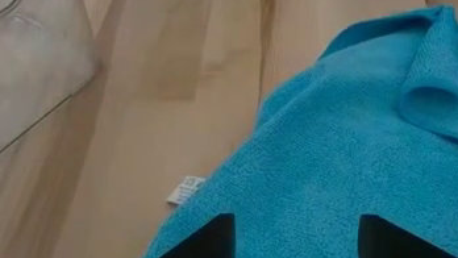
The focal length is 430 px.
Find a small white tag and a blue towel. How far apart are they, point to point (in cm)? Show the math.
Small white tag: pixel (188, 186), depth ≈ 25.7 cm
Blue towel: pixel (382, 141), depth ≈ 25.1 cm
Offset in the image plane ≈ 11.8 cm
Depth offset = 25.7 - 25.1 = 0.6 cm
Distance = √(offset in the image plane² + depth offset²) = √(11.8² + 0.6²) = 11.8 cm
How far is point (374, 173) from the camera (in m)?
0.240
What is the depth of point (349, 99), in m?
0.267
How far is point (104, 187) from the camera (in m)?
0.264
